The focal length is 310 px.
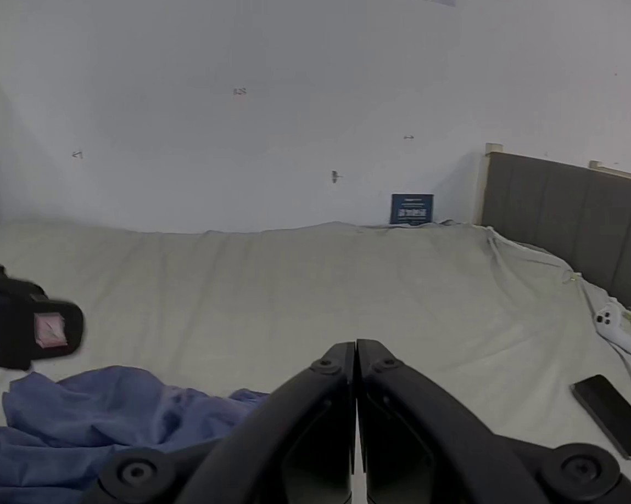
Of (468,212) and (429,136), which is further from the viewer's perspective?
(468,212)

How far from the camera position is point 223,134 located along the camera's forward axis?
961mm

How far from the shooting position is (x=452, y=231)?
979 mm

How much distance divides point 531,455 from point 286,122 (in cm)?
104.9

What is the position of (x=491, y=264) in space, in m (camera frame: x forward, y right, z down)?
(0.734, 0.458, 0.043)

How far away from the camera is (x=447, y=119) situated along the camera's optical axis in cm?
102.7

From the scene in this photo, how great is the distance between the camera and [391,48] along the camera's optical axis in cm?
90.8

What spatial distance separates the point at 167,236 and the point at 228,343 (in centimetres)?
59.0

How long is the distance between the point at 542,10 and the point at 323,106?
1.173 m

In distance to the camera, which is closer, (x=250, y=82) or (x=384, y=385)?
(x=384, y=385)

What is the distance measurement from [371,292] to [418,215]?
0.623 meters

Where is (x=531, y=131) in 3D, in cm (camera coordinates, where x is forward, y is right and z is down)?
(108.0, 95.3, -51.6)

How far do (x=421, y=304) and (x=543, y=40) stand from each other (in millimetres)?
1358

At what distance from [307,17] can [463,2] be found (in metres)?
0.637

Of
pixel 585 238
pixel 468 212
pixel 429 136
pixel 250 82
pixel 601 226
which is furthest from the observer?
pixel 468 212

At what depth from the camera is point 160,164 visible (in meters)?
0.966

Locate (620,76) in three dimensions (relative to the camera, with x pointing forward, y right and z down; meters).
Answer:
(0.997, 1.760, -0.977)

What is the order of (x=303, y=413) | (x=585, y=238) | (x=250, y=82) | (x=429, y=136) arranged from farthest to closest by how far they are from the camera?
(x=429, y=136) > (x=250, y=82) > (x=585, y=238) > (x=303, y=413)

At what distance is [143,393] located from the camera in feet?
1.135

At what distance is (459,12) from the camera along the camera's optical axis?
86.4 centimetres

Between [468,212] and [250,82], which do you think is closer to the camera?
[250,82]

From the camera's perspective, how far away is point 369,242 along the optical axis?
36.30 inches

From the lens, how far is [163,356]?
0.444 meters
